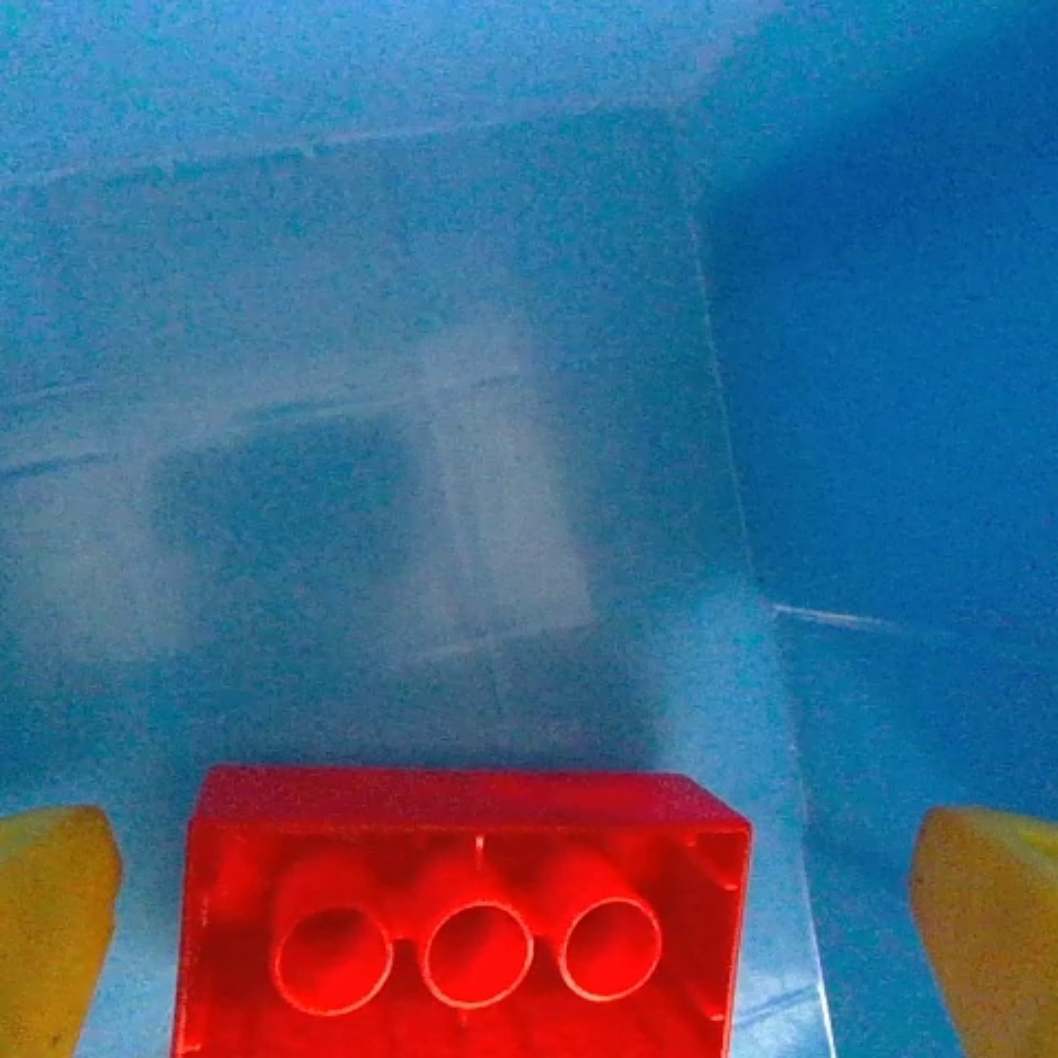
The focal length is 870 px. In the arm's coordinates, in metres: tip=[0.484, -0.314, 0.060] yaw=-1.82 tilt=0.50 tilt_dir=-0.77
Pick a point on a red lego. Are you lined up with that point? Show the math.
Red lego: at (378, 909)
Going straight down, the gripper lands at: (499, 819)
Offset right in the image ≈ -0.015 m
Offset up in the image ≈ -0.009 m
Image right, in the arm's axes = (cos(yaw), sin(yaw)) = (cos(-1.82), sin(-1.82)) = (-0.247, -0.969)
Image up, in the arm's axes = (-sin(yaw), cos(yaw)) = (0.969, -0.247)
Move = offset right × image right + offset up × image up = -0.015 × (-0.247, -0.969) + (-0.009) × (0.969, -0.247) = (-0.005, 0.017) m
Target = tip + move = (0.484, -0.314) + (-0.005, 0.017) = (0.479, -0.297) m
Distance to move = √((-0.005)² + 0.017²) = 0.018 m
Lined up (within 0.02 m)? 0.018 < 0.02, so yes
